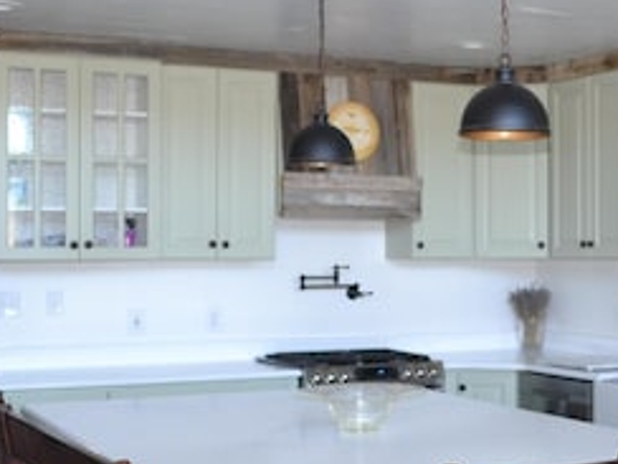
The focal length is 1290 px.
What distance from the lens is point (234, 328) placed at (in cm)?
640

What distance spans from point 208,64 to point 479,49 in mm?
1239

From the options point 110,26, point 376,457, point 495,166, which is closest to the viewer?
point 376,457

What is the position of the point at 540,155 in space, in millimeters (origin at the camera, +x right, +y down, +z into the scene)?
(1172, -385, 6434)

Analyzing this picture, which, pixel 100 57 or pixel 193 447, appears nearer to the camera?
pixel 193 447

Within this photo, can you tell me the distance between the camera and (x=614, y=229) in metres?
5.89

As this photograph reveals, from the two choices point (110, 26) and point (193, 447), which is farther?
point (110, 26)

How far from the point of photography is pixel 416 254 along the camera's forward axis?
21.1ft

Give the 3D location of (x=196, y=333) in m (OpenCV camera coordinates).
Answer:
(-0.54, 0.49, 6.33)

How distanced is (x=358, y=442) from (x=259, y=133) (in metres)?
2.88

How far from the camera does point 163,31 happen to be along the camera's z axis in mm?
5562

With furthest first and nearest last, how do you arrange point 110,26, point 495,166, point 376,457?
point 495,166, point 110,26, point 376,457

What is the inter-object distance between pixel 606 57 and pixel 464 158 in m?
0.93

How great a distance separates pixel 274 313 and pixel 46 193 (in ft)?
4.44

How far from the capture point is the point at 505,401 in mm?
6137

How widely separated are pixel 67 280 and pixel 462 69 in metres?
2.19

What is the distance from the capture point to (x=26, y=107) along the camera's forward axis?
563 centimetres

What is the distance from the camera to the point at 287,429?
3.66 meters

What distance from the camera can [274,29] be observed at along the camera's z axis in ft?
17.7

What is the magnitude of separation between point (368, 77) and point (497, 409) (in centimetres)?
258

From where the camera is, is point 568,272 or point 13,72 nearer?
point 13,72

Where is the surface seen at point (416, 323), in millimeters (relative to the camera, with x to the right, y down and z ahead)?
(570, 483, 6773)

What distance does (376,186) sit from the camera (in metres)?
6.23
